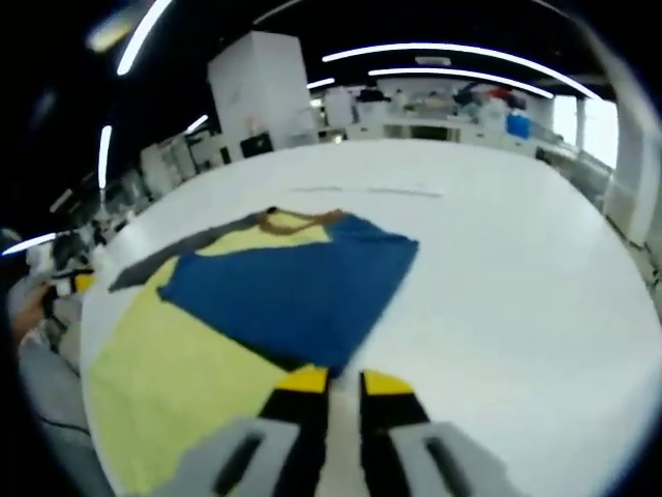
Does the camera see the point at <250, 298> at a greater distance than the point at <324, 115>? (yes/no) no
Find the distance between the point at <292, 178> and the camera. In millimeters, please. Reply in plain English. About 500 mm.
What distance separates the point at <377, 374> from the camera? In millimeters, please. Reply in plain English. Roughly 100 mm from the viewpoint.
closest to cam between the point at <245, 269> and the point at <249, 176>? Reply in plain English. Looks like the point at <245, 269>.
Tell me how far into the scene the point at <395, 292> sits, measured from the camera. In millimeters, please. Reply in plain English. Roughly 170 mm.
